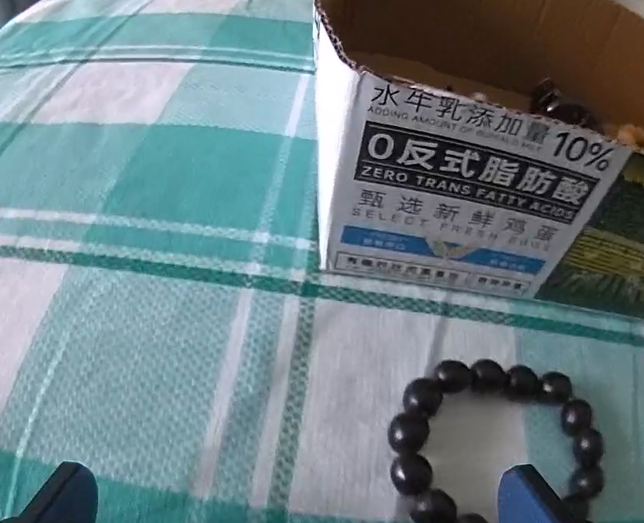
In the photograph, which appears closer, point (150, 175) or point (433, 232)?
point (433, 232)

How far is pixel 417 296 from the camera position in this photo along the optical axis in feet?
0.580

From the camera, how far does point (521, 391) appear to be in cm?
15.0

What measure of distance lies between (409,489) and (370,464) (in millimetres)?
15

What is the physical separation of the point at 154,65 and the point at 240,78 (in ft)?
0.197

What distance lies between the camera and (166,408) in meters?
0.134

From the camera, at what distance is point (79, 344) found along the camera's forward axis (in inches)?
5.67

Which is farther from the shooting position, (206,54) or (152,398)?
(206,54)

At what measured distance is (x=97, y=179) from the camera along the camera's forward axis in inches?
7.87

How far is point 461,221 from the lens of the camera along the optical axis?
0.155 m

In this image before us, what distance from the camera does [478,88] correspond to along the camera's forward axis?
30.5 centimetres

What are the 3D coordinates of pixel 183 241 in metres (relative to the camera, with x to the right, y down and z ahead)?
(-0.053, -0.008, 0.180)

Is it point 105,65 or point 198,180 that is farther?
point 105,65

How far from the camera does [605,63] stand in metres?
0.284

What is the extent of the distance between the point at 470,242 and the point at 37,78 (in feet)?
0.939

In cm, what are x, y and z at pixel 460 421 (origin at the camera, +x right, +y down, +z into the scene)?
(4.5, 5.0, 14.4)

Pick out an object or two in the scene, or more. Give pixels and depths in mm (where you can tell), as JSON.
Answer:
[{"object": "black bead bracelet", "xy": [494, 454]}, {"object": "open cardboard box", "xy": [533, 143], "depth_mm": 129}]

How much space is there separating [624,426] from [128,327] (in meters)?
0.186
